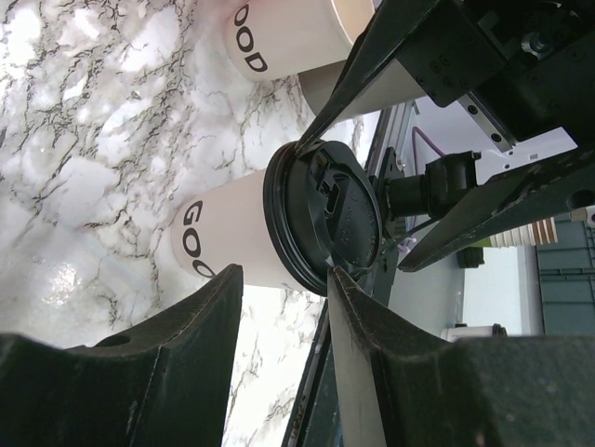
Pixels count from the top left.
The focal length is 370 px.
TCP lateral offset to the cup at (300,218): right 0.7 centimeters
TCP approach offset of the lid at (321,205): 4.6 centimeters
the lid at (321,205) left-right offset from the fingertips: right 1.7 centimeters
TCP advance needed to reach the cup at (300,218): 3.6 centimeters
